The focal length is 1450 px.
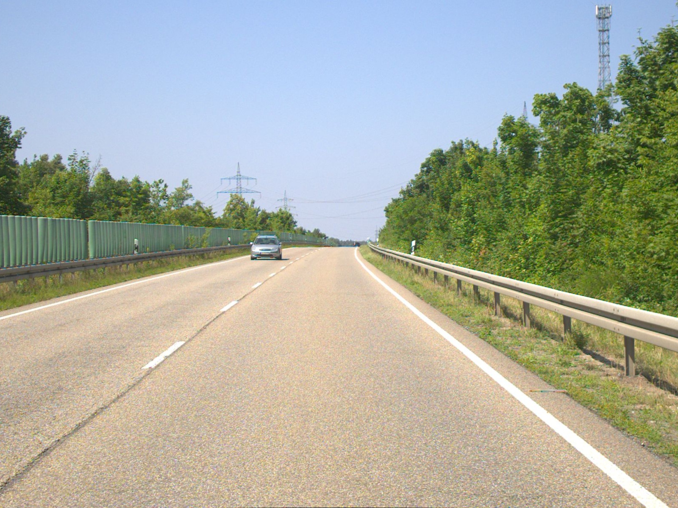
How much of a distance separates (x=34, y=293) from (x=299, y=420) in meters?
20.5

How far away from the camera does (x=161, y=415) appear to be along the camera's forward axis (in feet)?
39.7

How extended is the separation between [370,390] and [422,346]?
18.6 ft

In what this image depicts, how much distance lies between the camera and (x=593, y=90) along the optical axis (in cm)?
6071

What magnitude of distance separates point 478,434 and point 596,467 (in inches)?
71.0

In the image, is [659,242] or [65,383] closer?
[65,383]

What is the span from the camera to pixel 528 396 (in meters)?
13.8

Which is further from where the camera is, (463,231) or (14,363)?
(463,231)

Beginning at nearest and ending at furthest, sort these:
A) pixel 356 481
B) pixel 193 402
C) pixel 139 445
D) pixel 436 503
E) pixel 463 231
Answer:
pixel 436 503 → pixel 356 481 → pixel 139 445 → pixel 193 402 → pixel 463 231

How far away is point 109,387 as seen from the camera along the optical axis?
46.2 ft

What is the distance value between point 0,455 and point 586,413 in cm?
516

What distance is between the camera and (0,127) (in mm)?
55569

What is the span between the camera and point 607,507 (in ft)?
26.9

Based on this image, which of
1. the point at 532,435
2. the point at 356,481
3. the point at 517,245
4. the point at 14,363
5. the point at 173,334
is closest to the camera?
the point at 356,481

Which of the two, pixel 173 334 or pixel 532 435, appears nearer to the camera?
pixel 532 435

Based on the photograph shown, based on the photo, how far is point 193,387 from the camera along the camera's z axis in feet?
46.4

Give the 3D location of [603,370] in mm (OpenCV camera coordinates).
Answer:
(3062, 1338, 16818)

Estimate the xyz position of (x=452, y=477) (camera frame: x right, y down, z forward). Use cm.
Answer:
(72, 141, 920)

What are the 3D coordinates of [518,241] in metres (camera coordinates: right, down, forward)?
(6.47, -0.47, 52.30)

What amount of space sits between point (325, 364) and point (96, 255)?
2858 centimetres

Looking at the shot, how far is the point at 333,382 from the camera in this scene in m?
14.8

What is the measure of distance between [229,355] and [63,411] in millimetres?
5542

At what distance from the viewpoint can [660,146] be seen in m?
36.0
